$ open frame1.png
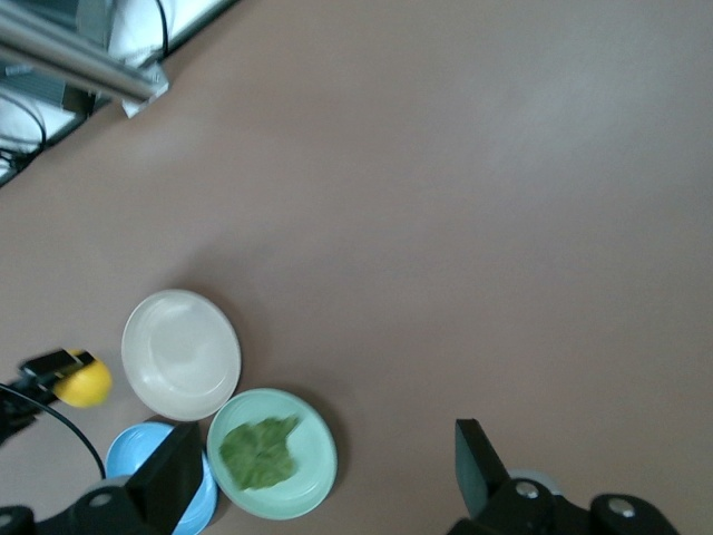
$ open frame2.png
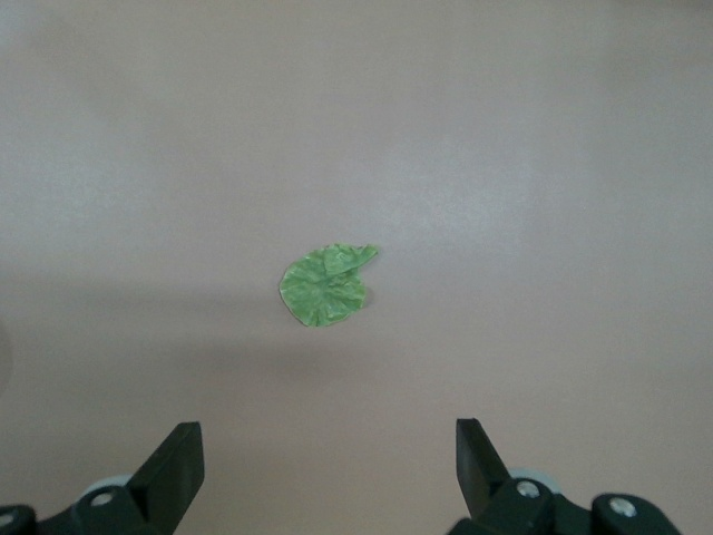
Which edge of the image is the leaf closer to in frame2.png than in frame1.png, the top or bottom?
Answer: top
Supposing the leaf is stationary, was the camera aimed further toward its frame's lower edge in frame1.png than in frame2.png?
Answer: no
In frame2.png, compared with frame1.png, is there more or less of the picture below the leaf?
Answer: more
